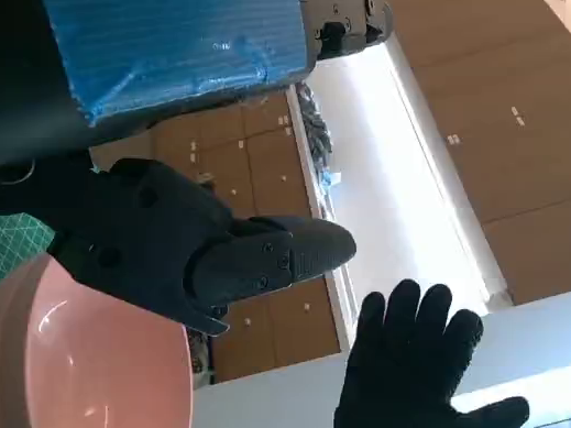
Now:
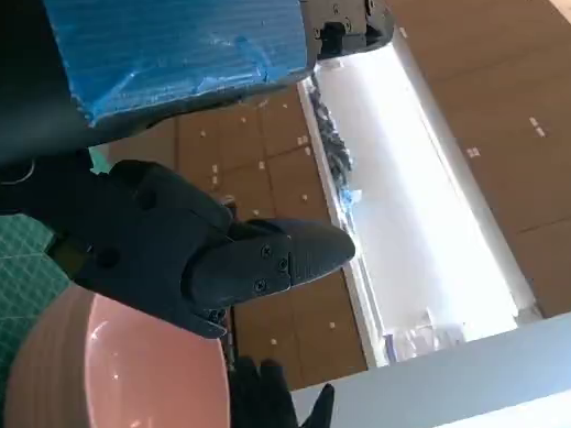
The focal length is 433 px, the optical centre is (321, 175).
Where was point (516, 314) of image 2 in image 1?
[487, 299]
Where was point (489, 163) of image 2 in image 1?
[469, 151]
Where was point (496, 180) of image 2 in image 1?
[475, 168]
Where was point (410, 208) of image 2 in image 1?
[389, 192]
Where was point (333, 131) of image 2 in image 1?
[315, 112]
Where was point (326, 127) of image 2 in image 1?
[308, 107]
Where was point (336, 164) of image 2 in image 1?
[316, 146]
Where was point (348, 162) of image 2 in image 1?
[328, 144]
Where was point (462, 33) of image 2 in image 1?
[448, 18]
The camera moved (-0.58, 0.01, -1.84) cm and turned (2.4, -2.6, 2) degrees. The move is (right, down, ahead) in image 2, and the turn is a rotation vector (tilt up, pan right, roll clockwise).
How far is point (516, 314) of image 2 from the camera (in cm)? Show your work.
Same point in image 1: (487, 299)
Lens distortion: small
Without the rotation = (487, 299) rotated by (-2.4, 2.6, -2) degrees = (517, 315)
Parallax in x = 517 - 516 = 1 px, too small to triangulate
Depth ≈ 180.9 cm
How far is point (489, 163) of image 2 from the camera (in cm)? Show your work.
Same point in image 1: (469, 151)
Lens distortion: small
Without the rotation = (469, 151) rotated by (-2.4, 2.6, -2) degrees = (490, 163)
Parallax in x = 490 - 489 = 1 px, too small to triangulate
Depth ≈ 205.3 cm
